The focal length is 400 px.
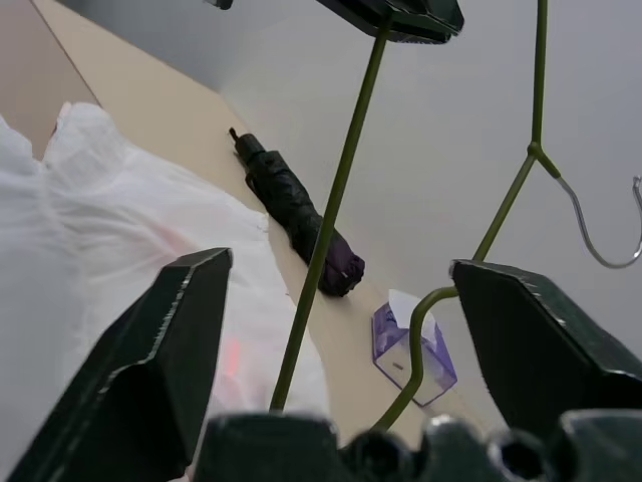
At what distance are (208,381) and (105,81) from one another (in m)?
0.51

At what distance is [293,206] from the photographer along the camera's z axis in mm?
555

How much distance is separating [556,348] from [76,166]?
32.4cm

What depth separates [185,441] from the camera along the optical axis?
2.57 inches

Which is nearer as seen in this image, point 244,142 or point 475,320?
point 475,320

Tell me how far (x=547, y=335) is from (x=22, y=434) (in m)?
0.18

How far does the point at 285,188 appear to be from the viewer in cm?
56.4

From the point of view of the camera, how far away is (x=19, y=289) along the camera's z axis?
19.0 centimetres

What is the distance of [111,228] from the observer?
271 mm

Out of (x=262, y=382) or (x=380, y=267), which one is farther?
(x=380, y=267)

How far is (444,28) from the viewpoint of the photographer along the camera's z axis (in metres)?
0.14

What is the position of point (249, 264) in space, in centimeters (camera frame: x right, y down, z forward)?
(-6.8, 2.6, 40.9)

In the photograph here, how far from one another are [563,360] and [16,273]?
0.758 feet

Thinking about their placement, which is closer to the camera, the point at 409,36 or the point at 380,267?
the point at 409,36

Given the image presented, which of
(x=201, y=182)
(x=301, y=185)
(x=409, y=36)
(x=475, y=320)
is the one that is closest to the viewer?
(x=475, y=320)

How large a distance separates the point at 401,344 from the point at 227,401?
276mm

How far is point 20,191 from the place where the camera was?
0.24 m

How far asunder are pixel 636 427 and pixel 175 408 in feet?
0.21

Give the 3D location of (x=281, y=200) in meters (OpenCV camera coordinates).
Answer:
(-0.048, -0.055, 0.560)

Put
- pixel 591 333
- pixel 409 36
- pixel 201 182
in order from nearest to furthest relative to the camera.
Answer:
1. pixel 591 333
2. pixel 409 36
3. pixel 201 182

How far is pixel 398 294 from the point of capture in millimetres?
556

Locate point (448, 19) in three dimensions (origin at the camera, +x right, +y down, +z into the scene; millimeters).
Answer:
(47, -78, 139)

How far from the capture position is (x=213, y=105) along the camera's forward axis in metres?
0.73
